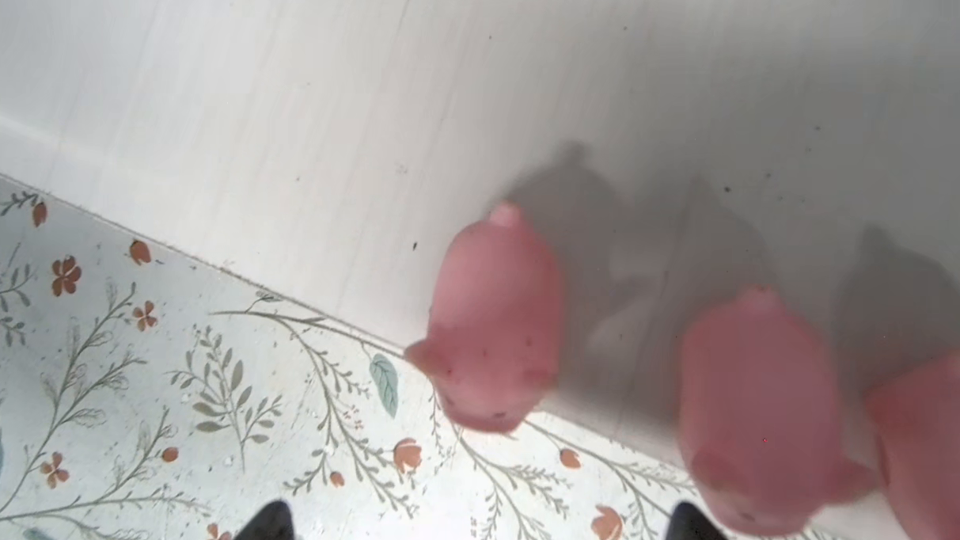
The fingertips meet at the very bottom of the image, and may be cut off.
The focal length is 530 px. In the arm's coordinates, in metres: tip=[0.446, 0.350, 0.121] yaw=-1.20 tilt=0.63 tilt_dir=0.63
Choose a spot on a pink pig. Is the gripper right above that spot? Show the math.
Pink pig: at (489, 349)
Spot straight below the gripper: (529, 410)
Gap right in the picture: about 0.000 m
Gap up in the picture: about 0.028 m
Picture right, in the arm's axes = (cos(yaw), sin(yaw)) = (cos(-1.20), sin(-1.20)) = (0.362, -0.932)
Picture up, in the arm's axes = (-sin(yaw), cos(yaw)) = (0.932, 0.362)
Move = gap right * picture right + gap up * picture up = 0.000 * (0.362, -0.932) + 0.028 * (0.932, 0.362) = (0.026, 0.010) m
New position = tip + move = (0.446, 0.350) + (0.026, 0.010) = (0.472, 0.360) m
Length of the move = sqrt(0.026^2 + 0.010^2) = 0.028 m
Lined up (within 0.02 m)? 0.028 >= 0.02, so no
